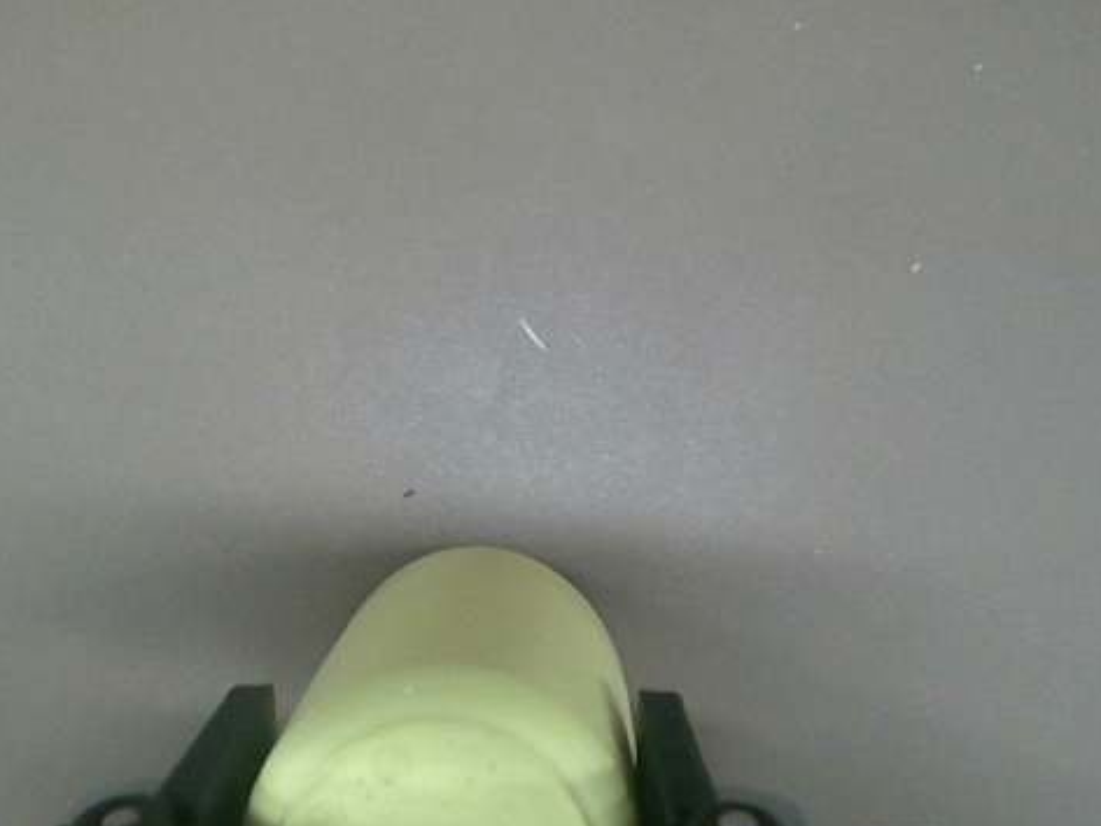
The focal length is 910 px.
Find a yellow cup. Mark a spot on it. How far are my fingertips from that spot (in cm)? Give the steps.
Where the fingertips would meet: pixel (461, 736), depth ≈ 16.4 cm
Yellow cup: pixel (439, 817), depth ≈ 12.3 cm
Forward = object depth − fingertip depth = 12.3 − 16.4 = -4.1 cm
Right of the fingertips ≈ 0.0 cm
Down from the fingertips ≈ -0.3 cm
Straight-line distance = √(forward² + right² + down²) = √((-4.1)² + 0.0² + (-0.3)²) = 4.1 cm
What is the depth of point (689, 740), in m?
0.14
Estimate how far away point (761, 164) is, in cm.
21.7
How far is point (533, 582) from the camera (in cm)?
18.7
